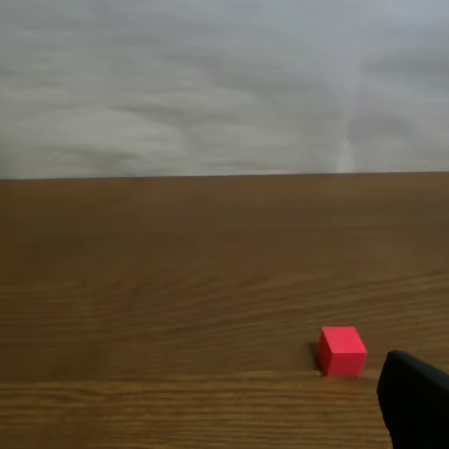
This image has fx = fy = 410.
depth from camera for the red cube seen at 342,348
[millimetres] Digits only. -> 298
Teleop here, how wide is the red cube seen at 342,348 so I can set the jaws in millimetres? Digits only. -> 34
